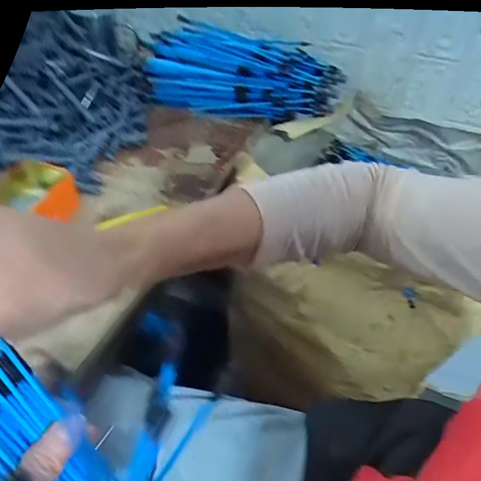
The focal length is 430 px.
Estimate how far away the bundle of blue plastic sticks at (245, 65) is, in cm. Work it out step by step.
Opposite edges: (148, 56), (338, 96)
True size ≈ 30.7 cm
Apparent size = √((338 - 148)² + (96 - 56)²) = 194 px
Distance = focal length × true size / apparent size = 430 × 30.7 / 194 = 68.0 cm
